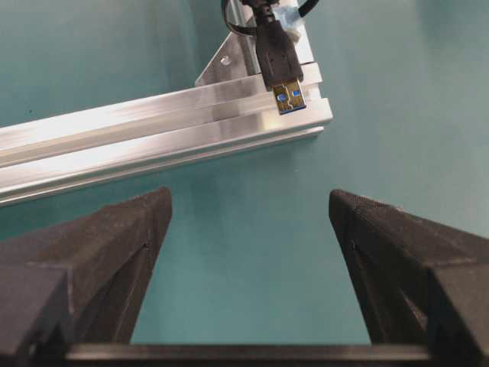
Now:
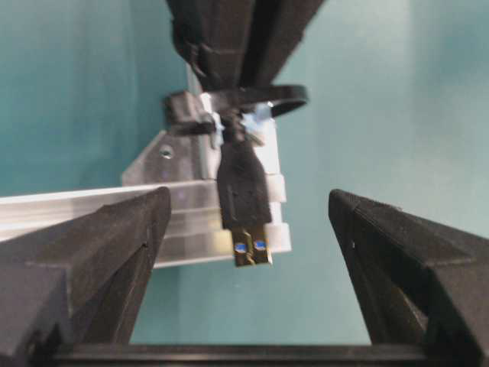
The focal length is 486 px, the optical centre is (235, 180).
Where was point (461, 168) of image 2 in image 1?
[467, 56]
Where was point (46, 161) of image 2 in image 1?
[136, 91]
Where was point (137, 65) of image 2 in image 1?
[193, 13]
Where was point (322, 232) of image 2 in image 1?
[359, 120]
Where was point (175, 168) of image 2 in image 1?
[233, 71]
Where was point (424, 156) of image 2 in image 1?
[433, 50]
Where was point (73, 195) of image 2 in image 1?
[161, 97]
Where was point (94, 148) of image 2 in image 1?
[169, 77]
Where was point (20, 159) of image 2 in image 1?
[116, 92]
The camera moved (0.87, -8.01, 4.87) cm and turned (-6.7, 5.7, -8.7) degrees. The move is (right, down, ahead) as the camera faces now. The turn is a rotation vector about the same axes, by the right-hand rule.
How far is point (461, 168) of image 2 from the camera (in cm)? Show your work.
In image 1: (467, 56)
Lens distortion: small
With the camera's turn undone = (467, 56) rotated by (6.7, -5.7, 8.7) degrees = (437, 34)
Disparity in y = 34 - 168 = -134 px
Pixels from centre = 34 - 180 = -146 px
Depth = (focal length * move down - pixels from centre * move ahead) / disparity = (486 * (-8.01) - (-146) * 4.87) / (-134) = (-3892.86 - (-711.02)) / (-134) = -3181.84 / (-134) = 23.7 cm
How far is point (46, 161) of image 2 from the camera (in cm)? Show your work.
In image 1: (136, 91)
Lens distortion: small
With the camera's turn undone = (136, 91) rotated by (6.7, -5.7, 8.7) degrees = (101, 9)
Disparity in y = 9 - 161 = -152 px
Pixels from centre = 9 - 180 = -171 px
Depth = (focal length * move down - pixels from centre * move ahead) / disparity = (486 * (-8.01) - (-171) * 4.87) / (-152) = (-3892.86 - (-832.77)) / (-152) = -3060.09 / (-152) = 20.1 cm
